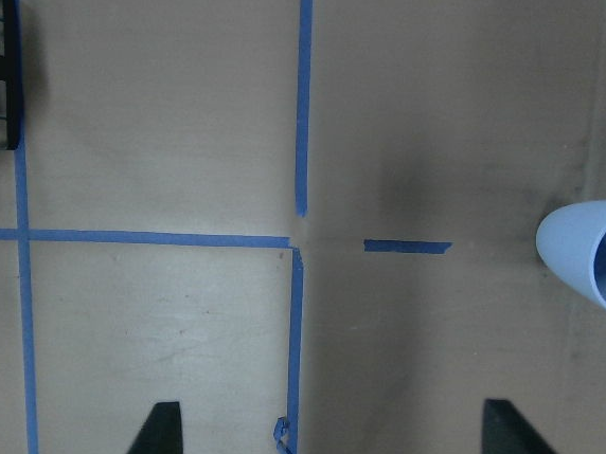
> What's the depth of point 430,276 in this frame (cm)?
42.1 cm or so.
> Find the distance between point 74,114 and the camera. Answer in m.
Roughly 0.406 m from the viewpoint.
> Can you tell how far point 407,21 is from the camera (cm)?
Depth: 39.2 cm.
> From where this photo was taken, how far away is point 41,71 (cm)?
Looks like 40.2 cm.
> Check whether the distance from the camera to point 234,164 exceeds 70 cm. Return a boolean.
false
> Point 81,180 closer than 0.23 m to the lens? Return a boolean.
false
